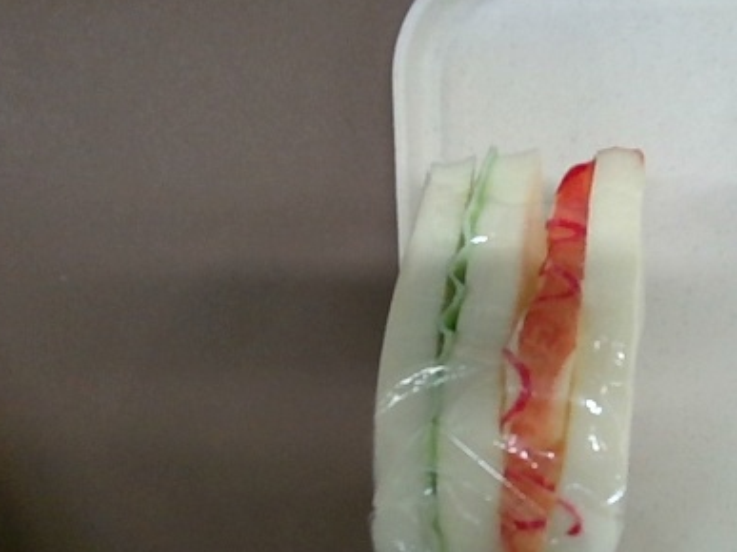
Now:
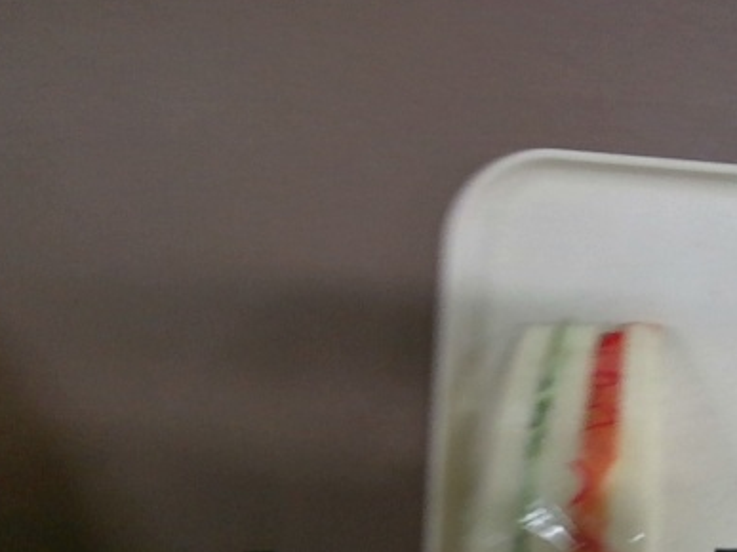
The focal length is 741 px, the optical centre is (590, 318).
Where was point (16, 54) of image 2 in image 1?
out of view
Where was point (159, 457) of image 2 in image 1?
[65, 401]
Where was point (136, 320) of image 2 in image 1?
[14, 233]
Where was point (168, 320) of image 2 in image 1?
[54, 229]
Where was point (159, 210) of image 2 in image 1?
[22, 89]
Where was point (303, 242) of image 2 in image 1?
[207, 113]
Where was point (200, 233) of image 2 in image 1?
[79, 114]
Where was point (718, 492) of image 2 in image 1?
out of view
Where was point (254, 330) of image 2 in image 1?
[160, 231]
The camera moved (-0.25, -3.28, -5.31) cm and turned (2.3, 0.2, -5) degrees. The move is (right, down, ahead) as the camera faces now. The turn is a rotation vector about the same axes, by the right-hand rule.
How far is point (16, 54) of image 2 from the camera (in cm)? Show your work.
Match in image 1: out of view, so can't triangulate
Estimated depth ≈ 26.8 cm
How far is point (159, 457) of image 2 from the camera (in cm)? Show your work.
Match in image 1: (65, 401)
Lens distortion: small
With the camera's turn undone = (65, 401) rotated by (-2.3, -0.2, 5) degrees = (52, 385)
Parallax in x = 52 − 159 = -107 px
Pixels from centre = 52 − 590 = -538 px
Depth = (focal length × move right − pixels from centre × move ahead) / parallax = (741 × (-0.25) − (-538) × (-5.31)) / (-107) = (-185.25 − 2856.78) / (-107) = -3042.03 / (-107) = 28.4 cm
